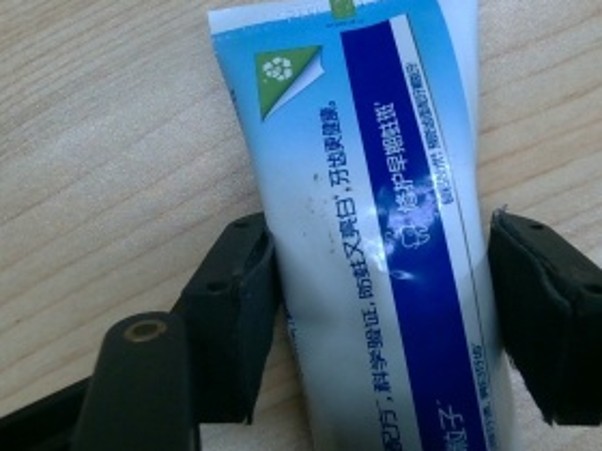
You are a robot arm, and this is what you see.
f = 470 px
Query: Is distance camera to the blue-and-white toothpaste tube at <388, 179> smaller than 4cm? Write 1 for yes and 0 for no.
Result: 0
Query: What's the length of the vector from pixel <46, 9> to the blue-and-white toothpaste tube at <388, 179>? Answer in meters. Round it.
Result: ~0.10m.
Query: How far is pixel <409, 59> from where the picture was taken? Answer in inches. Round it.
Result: ~4in.
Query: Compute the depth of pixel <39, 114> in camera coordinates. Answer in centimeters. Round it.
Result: ~12cm.
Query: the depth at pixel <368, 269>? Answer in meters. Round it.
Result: ~0.08m.
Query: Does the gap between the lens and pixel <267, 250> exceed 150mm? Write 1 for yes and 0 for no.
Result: 0
